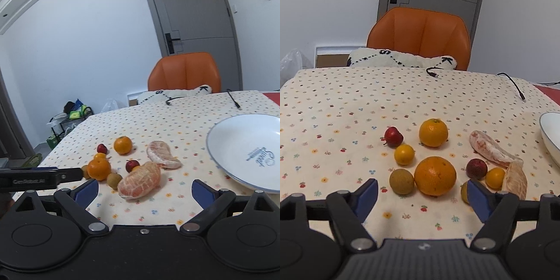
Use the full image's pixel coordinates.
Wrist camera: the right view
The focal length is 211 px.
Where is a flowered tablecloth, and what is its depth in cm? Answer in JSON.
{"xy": [327, 119], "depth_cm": 29.8}
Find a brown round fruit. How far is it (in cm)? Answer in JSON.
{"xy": [401, 182], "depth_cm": 20.3}
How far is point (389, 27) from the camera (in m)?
0.888
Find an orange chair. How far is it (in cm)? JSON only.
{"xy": [419, 35], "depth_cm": 93.3}
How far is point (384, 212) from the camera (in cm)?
19.0
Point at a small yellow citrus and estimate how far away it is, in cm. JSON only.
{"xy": [404, 154], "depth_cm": 23.8}
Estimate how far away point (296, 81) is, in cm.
39.3
